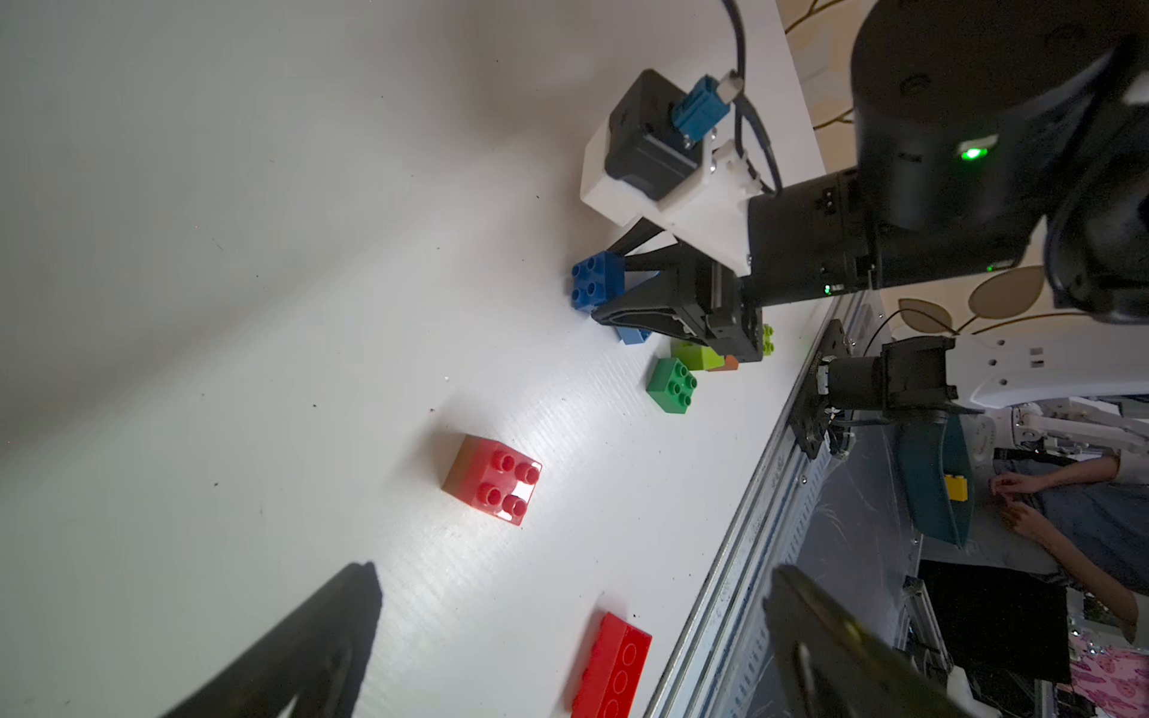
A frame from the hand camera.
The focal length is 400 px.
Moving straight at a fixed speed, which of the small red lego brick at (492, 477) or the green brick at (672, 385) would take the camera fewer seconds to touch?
the small red lego brick
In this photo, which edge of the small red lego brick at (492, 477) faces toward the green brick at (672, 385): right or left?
right
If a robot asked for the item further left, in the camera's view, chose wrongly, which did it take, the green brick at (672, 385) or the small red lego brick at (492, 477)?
the green brick
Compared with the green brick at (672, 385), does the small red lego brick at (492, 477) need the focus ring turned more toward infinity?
no
